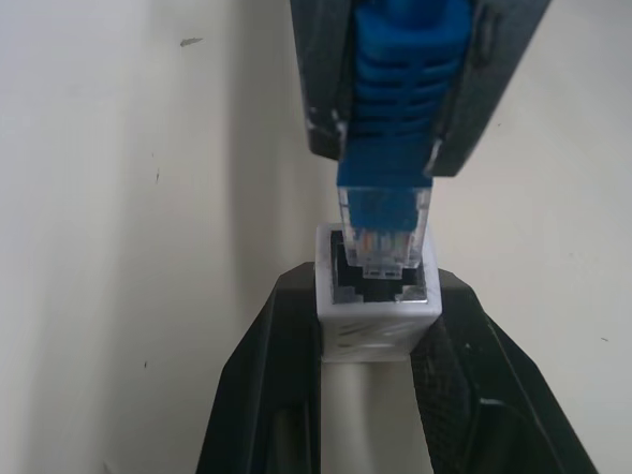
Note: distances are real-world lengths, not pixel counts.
The distance separating the point at [226, 320] and the point at [230, 74] is roughly 7.9cm.
The distance separating the point at [212, 345] and the point at [246, 197] is roughly 4.1cm.
The distance separating the point at [167, 109] and the point at [540, 399] is roughly 12.0cm.
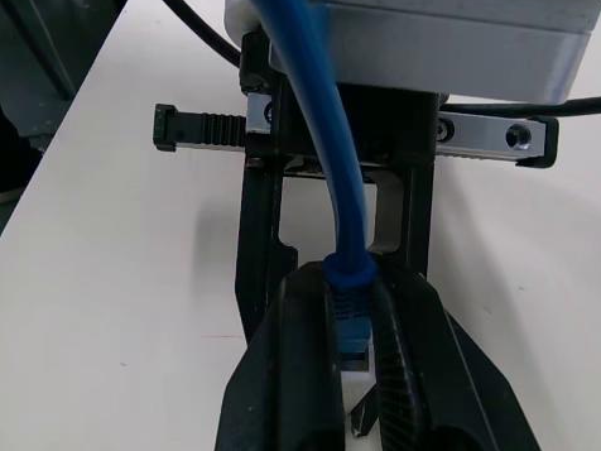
The distance separating the point at [527, 342] and the point at [385, 180] is roughly 8.5cm.
The distance separating the point at [464, 196] and the point at [389, 444] is roughly 15.0cm.
The distance separating the point at [253, 105] and the point at [200, 322] is roughly 8.0cm.
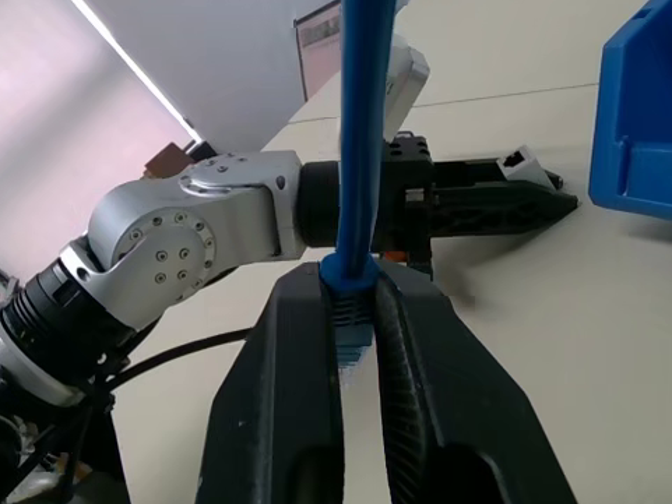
The distance separating the point at [517, 324] and the point at [412, 264] is roughly 5.5cm.
The distance separating the point at [147, 235] and the point at [512, 189] is roughly 17.6cm.
The distance separating the point at [113, 320] and the point at [344, 256] is roughly 19.8cm.
